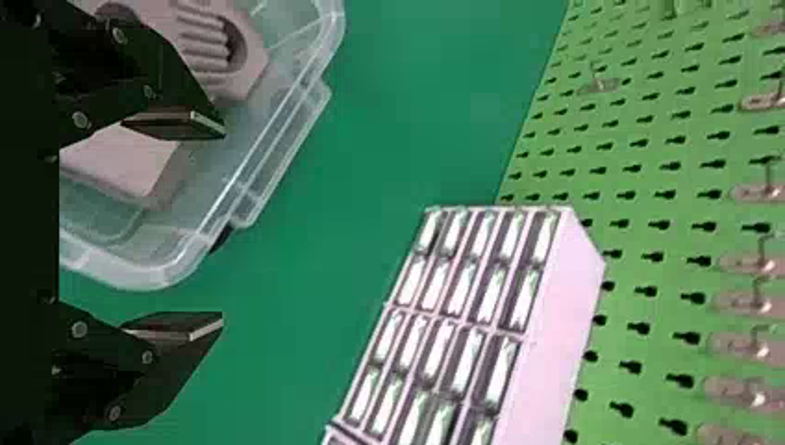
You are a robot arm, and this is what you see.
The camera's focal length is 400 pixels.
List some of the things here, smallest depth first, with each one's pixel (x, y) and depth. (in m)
1. beige plastic part: [141, 169], 0.279 m
2. clear plastic bin: [232, 178], 0.282 m
3. beige plastic part: [217, 41], 0.307 m
4. metal pegboard hook: [752, 394], 0.398 m
5. white storage organizer: [482, 334], 0.445 m
6. green pegboard: [635, 125], 0.651 m
7. metal pegboard hook: [598, 84], 0.745 m

